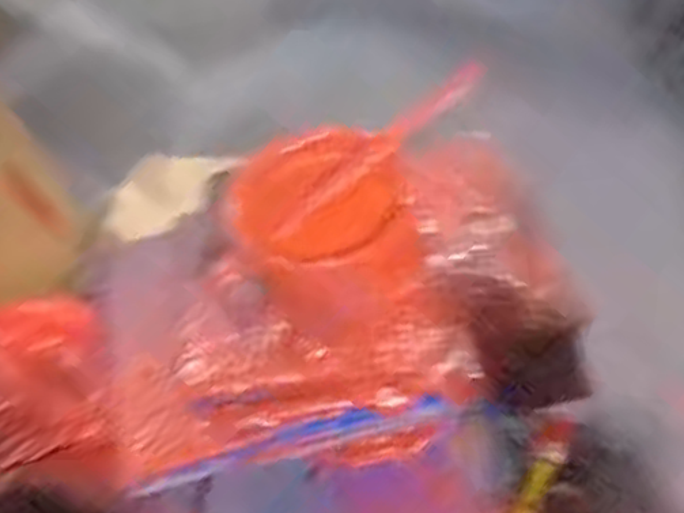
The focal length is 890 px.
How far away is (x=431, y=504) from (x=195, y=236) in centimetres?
33.6

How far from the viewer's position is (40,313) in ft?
2.951

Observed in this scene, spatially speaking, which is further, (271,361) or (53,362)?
(53,362)

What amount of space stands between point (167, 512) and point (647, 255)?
2.909ft

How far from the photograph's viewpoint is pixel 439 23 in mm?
1810

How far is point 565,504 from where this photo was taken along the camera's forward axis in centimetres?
85.3

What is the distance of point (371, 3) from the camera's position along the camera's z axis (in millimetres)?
1851

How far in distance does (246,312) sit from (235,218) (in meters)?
0.078

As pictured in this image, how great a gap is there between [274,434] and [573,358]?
25.5 centimetres

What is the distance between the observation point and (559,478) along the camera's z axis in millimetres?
865

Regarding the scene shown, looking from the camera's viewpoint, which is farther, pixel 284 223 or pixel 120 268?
pixel 120 268

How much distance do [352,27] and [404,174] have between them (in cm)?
123.9

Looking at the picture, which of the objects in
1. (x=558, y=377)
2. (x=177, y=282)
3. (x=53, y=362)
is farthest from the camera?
(x=53, y=362)

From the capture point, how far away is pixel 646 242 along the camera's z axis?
142.8 centimetres

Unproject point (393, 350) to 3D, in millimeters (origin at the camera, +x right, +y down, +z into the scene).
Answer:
(40, 72, 686)

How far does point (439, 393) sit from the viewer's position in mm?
689

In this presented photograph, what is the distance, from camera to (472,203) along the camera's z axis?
2.511 feet

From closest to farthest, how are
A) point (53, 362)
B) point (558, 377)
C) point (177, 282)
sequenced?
point (558, 377), point (177, 282), point (53, 362)

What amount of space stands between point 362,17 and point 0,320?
1193mm

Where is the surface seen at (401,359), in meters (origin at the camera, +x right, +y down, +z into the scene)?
(0.047, 0.080, 0.686)

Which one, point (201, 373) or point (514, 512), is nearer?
point (201, 373)

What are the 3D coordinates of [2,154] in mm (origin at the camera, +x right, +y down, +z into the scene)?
(-411, -122, 1225)

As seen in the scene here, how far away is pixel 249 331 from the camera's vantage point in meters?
0.731
